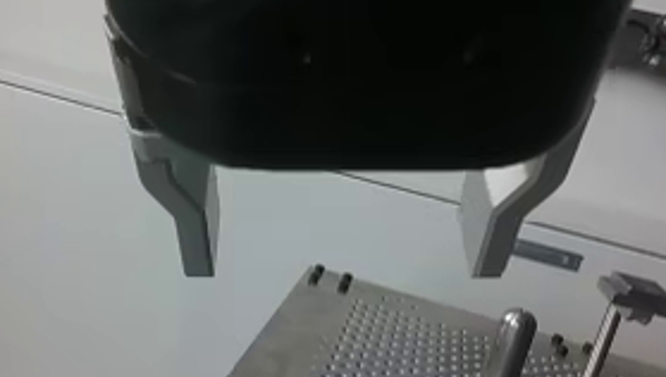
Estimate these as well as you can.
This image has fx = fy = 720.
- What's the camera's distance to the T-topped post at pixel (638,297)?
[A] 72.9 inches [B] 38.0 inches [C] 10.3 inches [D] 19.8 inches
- [D] 19.8 inches
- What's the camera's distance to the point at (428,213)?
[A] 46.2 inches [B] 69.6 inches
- [A] 46.2 inches
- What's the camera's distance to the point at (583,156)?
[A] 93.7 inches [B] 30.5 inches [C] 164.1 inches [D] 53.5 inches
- [D] 53.5 inches
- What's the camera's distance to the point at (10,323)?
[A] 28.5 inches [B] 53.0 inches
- [B] 53.0 inches
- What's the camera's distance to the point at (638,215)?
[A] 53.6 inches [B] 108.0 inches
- [A] 53.6 inches
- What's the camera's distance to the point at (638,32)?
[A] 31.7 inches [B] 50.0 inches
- [B] 50.0 inches
